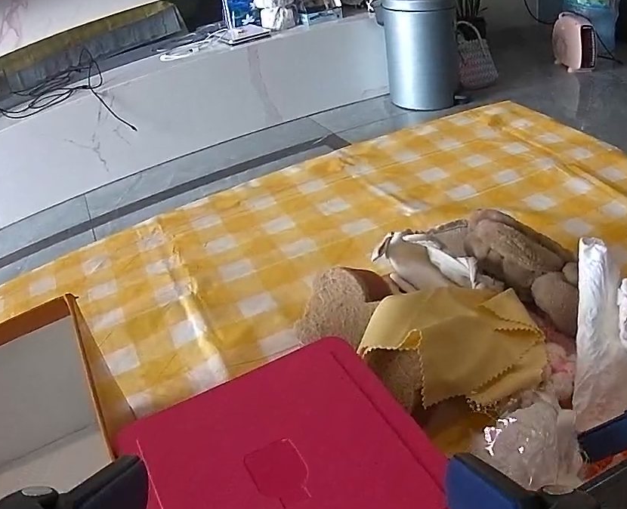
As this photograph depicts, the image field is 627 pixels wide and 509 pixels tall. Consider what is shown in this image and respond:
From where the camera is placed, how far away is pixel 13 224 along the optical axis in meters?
1.606

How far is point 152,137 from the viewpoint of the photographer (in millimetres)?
1707

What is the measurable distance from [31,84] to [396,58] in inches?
48.09

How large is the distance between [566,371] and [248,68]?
1.604 metres

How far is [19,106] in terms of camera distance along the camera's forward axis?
1.604m

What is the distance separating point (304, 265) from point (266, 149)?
1265 mm

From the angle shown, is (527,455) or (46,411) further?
(46,411)

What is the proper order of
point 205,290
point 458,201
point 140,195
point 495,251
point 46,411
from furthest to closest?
point 140,195
point 458,201
point 205,290
point 495,251
point 46,411

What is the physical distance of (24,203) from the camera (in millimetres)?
1601

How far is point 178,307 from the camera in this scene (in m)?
0.485

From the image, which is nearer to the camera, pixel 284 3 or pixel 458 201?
pixel 458 201

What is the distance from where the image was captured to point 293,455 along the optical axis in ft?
0.706

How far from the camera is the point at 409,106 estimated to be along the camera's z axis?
1.872m

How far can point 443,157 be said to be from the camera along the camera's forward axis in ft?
2.170

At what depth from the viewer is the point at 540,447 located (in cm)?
26.2

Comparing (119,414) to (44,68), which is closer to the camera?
(119,414)

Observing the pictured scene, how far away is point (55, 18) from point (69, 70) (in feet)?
0.656

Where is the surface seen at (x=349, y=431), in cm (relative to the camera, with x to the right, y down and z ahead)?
(1.5, 7.1, 22.1)

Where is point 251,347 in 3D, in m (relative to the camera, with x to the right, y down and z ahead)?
(-0.048, 0.071, 0.434)

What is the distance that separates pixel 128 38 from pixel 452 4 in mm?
1090

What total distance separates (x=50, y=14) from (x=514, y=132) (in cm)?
156.1

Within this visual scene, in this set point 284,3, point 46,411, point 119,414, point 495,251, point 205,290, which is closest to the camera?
point 119,414

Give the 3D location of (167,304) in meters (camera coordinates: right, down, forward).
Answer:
(-0.130, 0.043, 0.491)
